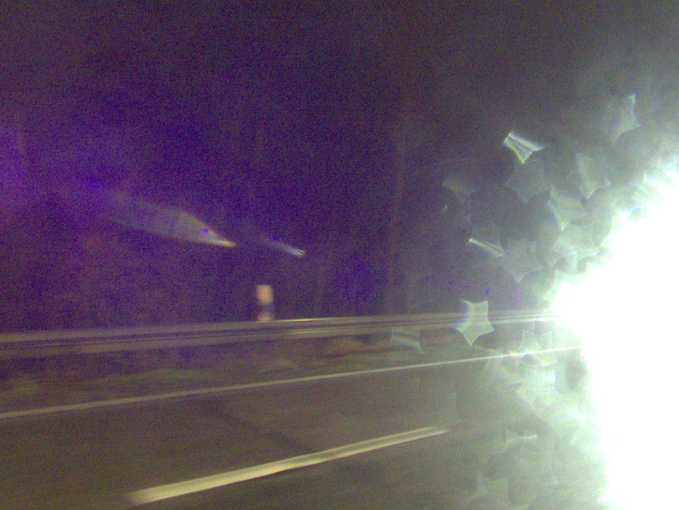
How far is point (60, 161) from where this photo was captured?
19.2 meters

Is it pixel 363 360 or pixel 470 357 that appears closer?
pixel 363 360

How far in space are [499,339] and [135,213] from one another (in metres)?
10.3

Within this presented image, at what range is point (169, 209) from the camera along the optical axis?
688 inches

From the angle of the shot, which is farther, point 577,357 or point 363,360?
point 577,357

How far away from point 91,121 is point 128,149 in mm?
4380

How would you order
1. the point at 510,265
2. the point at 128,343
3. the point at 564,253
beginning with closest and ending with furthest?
the point at 128,343 < the point at 510,265 < the point at 564,253

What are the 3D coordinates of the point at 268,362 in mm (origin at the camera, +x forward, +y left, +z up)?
(9093, 1029, -1555)

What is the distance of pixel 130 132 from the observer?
17493 millimetres

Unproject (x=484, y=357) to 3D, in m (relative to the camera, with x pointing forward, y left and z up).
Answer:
(10.88, -2.70, -1.84)

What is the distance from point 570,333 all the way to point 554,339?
38.1 inches

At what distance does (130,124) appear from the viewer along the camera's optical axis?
1784 cm

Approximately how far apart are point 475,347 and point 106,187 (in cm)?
1179

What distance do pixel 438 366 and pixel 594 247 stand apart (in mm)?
14523

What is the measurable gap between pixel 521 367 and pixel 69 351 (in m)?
6.55

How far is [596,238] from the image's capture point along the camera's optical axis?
78.4 ft

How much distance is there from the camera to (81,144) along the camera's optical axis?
71.4 ft

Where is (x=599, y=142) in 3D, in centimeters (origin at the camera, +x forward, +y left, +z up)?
(2195, -991, 412)

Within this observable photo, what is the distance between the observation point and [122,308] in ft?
36.7

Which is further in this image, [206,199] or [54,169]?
[54,169]

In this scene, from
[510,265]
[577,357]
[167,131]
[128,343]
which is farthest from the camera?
[510,265]

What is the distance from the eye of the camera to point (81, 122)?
21182 millimetres

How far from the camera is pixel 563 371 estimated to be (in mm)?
8987
